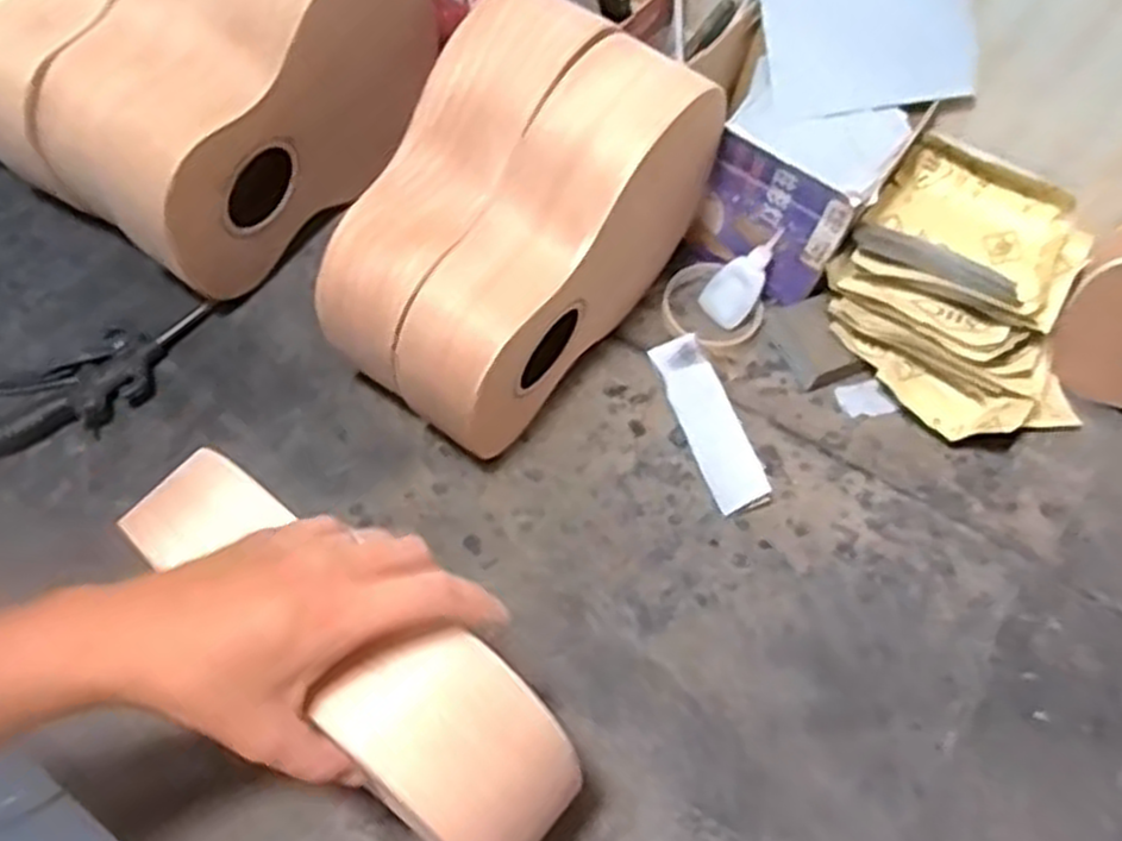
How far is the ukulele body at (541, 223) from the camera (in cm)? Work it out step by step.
Endpoints: (682, 65), (438, 431)
Actual size ≈ 31.8 cm
Size in the image = √((682 − 438)² + (431 − 65)²) = 440 px
Focal length ≈ 910 px
Distance = focal length × actual size / size in the image = 910 × 31.8 / 440 = 65.8 cm
